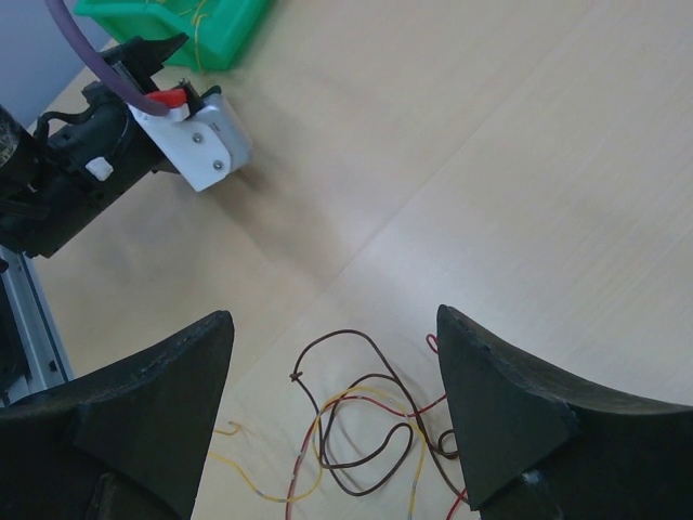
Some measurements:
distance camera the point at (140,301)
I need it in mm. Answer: Estimated at 360 millimetres.
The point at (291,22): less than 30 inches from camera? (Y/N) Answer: Y
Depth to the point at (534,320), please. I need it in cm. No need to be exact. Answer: Its depth is about 23 centimetres.
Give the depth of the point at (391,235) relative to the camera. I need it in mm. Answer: The camera is 287 millimetres from the point at (391,235).
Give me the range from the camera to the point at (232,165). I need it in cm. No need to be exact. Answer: Estimated at 26 centimetres.
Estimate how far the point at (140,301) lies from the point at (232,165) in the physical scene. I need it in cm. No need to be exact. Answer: They're about 17 centimetres apart.
